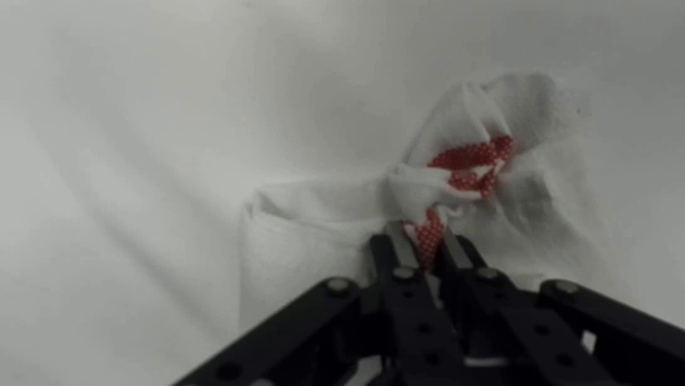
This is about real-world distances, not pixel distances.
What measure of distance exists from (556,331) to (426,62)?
10.3cm

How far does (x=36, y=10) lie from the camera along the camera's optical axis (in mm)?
173

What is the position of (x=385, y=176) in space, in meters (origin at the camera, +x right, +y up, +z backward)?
(0.016, 0.006, -0.176)

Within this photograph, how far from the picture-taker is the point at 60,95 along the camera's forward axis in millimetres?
182

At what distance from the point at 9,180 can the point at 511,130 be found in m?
0.208

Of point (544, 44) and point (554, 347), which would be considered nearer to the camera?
point (554, 347)

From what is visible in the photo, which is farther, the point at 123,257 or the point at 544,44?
the point at 123,257

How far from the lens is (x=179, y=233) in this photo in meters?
0.196

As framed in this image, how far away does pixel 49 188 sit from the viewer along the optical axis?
19.5 centimetres

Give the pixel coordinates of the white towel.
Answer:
[418,190]

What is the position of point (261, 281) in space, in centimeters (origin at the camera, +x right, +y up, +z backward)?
(-3.4, -3.7, -18.9)

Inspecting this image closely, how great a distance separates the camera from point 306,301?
11.3 centimetres

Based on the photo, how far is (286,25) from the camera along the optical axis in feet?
0.548

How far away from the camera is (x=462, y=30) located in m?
0.163

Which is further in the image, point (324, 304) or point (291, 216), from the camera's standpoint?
point (291, 216)

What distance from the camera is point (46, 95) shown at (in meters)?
0.183

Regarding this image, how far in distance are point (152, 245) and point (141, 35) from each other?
0.283 feet

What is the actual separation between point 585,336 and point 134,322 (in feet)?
0.614
